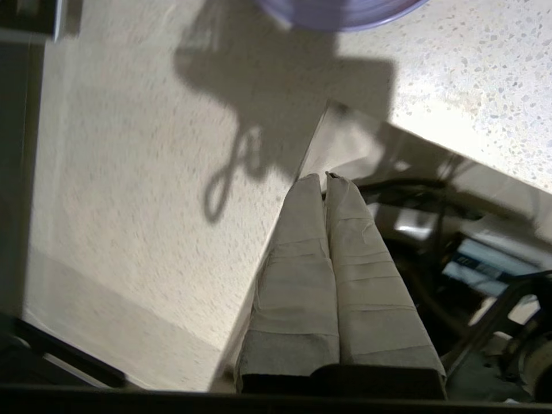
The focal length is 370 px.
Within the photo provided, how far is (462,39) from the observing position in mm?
274

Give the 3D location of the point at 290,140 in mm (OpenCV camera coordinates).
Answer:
(12, -55, 307)

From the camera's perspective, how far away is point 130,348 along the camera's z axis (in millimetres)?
419

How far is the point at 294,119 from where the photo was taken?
30.3cm

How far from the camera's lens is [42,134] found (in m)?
0.346

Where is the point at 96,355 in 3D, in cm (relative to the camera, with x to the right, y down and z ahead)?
(-20.7, 17.1, 43.3)

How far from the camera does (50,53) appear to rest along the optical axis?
320 millimetres

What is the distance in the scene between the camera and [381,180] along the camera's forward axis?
0.320 meters

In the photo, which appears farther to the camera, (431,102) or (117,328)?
(117,328)

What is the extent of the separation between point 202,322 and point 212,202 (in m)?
0.133

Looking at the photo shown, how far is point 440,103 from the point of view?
0.951 feet

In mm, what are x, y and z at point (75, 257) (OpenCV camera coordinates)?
(-208, 52, 389)

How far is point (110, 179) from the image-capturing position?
13.79 inches

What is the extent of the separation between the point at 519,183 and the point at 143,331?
394 millimetres

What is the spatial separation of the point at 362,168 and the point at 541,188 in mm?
147

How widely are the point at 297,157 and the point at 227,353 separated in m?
0.224

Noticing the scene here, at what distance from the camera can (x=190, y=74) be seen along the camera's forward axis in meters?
0.304

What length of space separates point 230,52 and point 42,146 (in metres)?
0.201

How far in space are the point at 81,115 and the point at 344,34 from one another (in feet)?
0.778

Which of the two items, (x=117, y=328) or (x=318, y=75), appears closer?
(x=318, y=75)

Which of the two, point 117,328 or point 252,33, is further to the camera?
point 117,328
